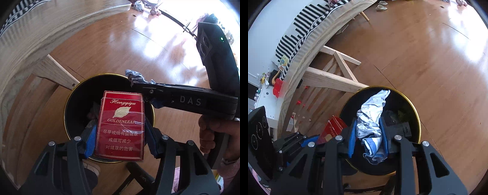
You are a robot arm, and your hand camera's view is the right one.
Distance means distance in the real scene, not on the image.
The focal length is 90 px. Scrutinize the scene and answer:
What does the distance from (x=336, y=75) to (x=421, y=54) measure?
0.52m

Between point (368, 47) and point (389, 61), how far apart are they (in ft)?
0.93

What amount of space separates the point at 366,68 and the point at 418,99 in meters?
0.41

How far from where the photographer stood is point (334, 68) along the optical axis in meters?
0.44

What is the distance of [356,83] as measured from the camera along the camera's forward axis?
0.32 meters

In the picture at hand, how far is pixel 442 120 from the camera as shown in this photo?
328mm

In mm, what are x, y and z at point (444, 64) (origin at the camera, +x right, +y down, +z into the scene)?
(446, -203, 376)

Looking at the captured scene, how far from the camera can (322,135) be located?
0.14m

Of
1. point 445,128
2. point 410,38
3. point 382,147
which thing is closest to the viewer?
point 382,147

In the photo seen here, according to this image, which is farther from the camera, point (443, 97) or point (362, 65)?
point (362, 65)

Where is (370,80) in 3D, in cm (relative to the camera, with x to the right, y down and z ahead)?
(1.5, -11.5, 59.1)

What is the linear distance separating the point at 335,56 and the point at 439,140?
0.71m

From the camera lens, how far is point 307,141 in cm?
13.1

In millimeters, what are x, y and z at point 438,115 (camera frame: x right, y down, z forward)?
(337, 81, 346)

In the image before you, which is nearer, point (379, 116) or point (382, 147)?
point (382, 147)

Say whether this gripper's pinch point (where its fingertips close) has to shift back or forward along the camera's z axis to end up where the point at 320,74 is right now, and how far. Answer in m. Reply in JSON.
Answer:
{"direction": "forward", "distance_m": 0.088}

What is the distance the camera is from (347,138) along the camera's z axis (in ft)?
0.26

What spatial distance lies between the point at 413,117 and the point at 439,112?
0.913ft

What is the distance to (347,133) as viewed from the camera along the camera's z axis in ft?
0.29

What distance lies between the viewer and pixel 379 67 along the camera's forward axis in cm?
59.0

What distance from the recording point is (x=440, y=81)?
37.5 centimetres

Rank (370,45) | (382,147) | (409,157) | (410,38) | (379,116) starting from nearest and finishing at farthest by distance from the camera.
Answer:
(409,157), (382,147), (379,116), (410,38), (370,45)

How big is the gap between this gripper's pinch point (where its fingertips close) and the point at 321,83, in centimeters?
18.8

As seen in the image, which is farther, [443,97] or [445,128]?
[443,97]

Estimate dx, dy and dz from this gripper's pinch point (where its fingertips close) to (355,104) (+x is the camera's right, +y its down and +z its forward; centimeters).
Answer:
(-4.5, -1.8, 17.0)

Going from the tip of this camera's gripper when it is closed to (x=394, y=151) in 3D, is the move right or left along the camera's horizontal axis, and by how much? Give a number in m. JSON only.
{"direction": "right", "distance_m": 0.020}
